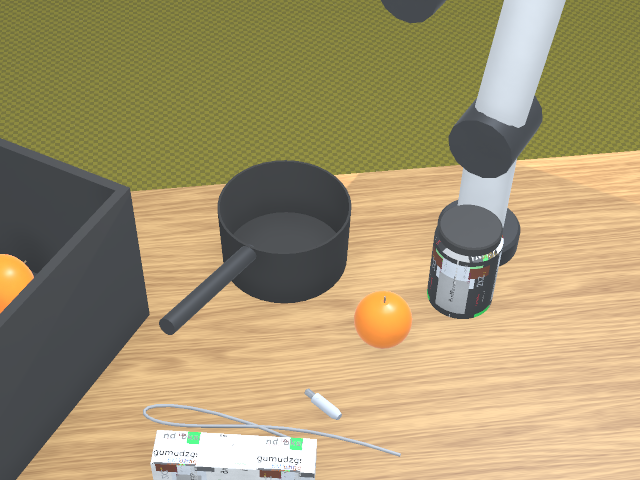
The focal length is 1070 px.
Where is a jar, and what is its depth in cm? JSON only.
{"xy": [465, 261], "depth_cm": 126.7}
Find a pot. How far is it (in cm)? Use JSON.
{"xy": [276, 223], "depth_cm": 145.8}
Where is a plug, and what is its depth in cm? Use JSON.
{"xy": [323, 404], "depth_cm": 124.2}
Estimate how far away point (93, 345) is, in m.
1.239
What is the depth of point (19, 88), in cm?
300.7
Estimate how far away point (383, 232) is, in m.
1.454
